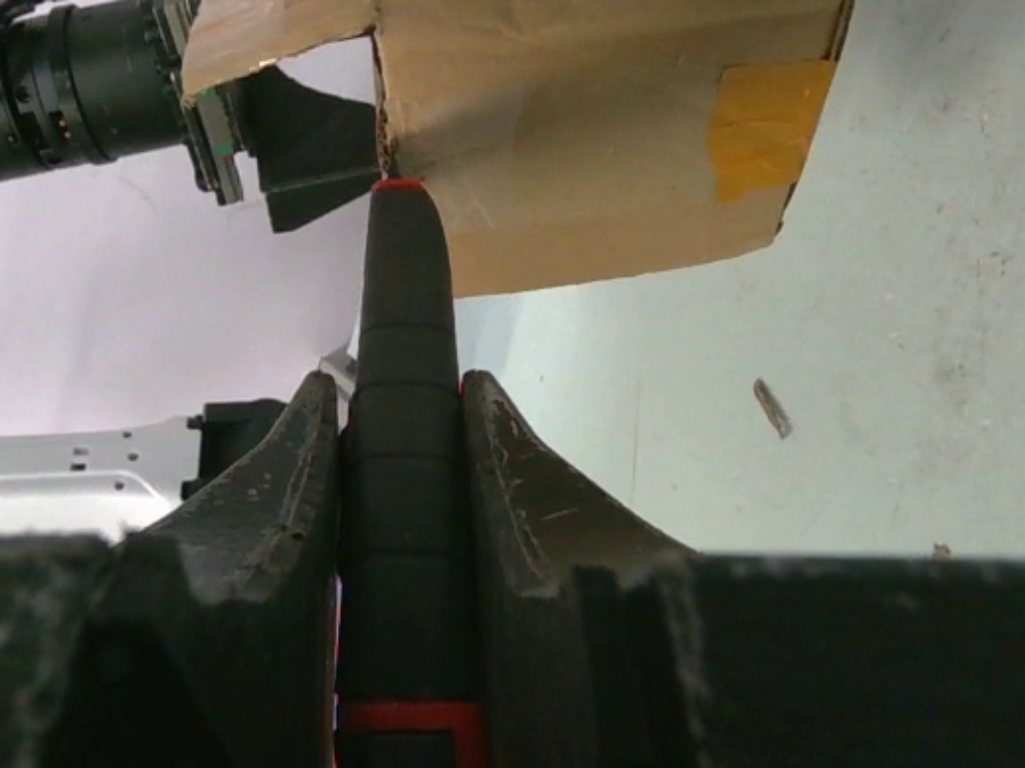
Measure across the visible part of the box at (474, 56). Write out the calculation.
Real size: about 15.7 cm
Edges: (186, 56), (838, 56)
Apparent size = 838 - 186 = 652 px
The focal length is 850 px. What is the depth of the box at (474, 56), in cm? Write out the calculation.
Depth = focal length * real size / apparent size = 850 * 15.7 / 652 = 20.5 cm
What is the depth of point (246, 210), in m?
0.796
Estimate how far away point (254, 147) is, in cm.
32.4
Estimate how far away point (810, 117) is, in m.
0.219
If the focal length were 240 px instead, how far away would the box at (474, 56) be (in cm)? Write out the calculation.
Depth = focal length * real size / apparent size = 240 * 15.7 / 652 = 5.8 cm
